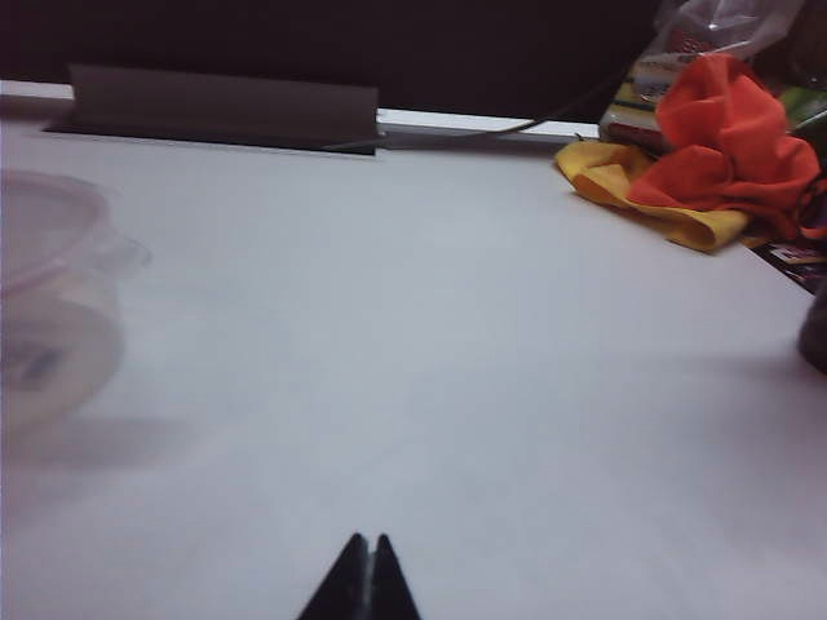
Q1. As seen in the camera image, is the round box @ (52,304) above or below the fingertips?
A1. Above.

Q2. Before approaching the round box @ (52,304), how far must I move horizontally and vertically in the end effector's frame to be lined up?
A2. 24 centimeters left; 12 centimeters down.

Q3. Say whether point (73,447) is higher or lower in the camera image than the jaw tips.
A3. Higher.

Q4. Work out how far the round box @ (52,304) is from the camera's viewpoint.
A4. 39 centimeters.

